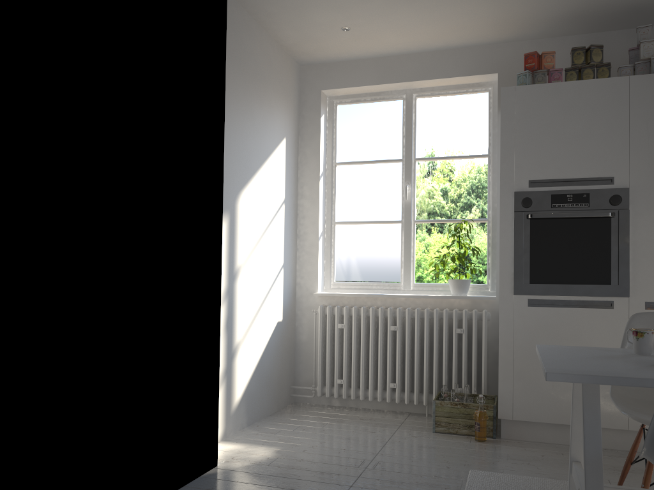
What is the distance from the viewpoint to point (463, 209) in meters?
12.3

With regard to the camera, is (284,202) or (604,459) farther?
(284,202)

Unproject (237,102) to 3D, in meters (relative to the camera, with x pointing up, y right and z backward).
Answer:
(0.98, -0.54, -3.38)

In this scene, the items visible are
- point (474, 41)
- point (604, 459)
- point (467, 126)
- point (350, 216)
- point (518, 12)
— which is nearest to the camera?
point (604, 459)

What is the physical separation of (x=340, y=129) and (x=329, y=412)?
2155 millimetres

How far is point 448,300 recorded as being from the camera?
13.0 feet

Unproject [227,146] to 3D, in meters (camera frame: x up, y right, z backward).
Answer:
(0.70, -0.57, -3.27)

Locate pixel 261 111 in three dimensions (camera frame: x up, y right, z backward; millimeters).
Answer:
(1020, -428, -3701)

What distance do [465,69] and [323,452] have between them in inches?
108

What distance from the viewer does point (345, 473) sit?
270 cm

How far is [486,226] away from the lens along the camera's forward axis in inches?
485

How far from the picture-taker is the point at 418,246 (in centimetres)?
1222

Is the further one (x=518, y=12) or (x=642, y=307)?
(x=518, y=12)

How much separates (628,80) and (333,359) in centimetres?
257

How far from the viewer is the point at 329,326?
13.3 feet

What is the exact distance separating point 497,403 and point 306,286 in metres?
1.59

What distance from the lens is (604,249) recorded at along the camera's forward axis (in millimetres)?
3183

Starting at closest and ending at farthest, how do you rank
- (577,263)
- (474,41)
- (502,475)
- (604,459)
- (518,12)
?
(502,475)
(604,459)
(577,263)
(518,12)
(474,41)

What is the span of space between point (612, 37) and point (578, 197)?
4.10 feet

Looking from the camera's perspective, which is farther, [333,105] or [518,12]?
[333,105]

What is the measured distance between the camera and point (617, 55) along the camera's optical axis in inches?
144

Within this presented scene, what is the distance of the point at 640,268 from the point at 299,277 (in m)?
2.27

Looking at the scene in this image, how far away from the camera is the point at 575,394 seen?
212 cm
